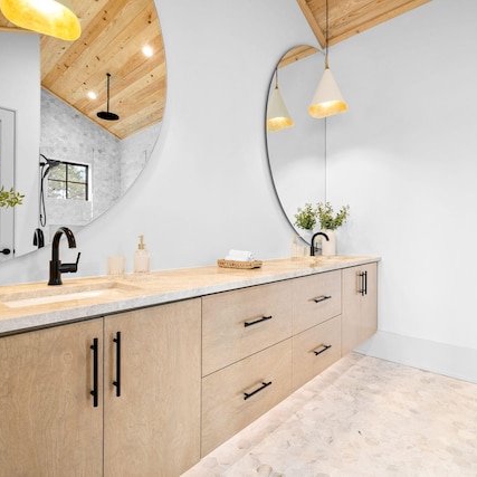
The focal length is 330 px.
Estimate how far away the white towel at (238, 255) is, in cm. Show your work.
Endpoints: (225, 256), (253, 258)
Actual size: about 15.4 cm
Size in pixels = sqrt((253 - 225)^2 + (258 - 256)^2) = 28 px
Distance = focal length * actual size / size in pixels = 330 * 15.4 / 28 = 181.5 cm
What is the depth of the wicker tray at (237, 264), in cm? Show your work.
Endpoints: (217, 263), (261, 265)
Actual size: about 23.6 cm
Size in pixels = sqrt((261 - 217)^2 + (265 - 263)^2) = 44 px
Distance = focal length * actual size / size in pixels = 330 * 23.6 / 44 = 177.0 cm
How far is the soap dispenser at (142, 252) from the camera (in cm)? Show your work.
Endpoints: (141, 234), (141, 274)
Actual size: about 17.9 cm
Size in pixels = 274 - 234 = 40 px
Distance = focal length * actual size / size in pixels = 330 * 17.9 / 40 = 147.7 cm
